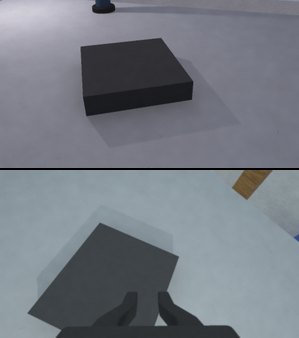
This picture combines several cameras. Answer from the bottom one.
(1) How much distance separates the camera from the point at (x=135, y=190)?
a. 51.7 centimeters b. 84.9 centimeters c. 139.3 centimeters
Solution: a
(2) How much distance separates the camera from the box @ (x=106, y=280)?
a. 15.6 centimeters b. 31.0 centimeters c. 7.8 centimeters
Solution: b
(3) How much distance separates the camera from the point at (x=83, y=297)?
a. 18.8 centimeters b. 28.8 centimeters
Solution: b
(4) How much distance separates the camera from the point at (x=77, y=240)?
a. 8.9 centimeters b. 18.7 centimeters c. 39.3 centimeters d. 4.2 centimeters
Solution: c
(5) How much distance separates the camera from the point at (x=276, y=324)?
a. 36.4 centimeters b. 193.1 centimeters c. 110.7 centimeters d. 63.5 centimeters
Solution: a
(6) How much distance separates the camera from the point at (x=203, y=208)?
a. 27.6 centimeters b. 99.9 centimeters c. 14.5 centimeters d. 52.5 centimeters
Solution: d
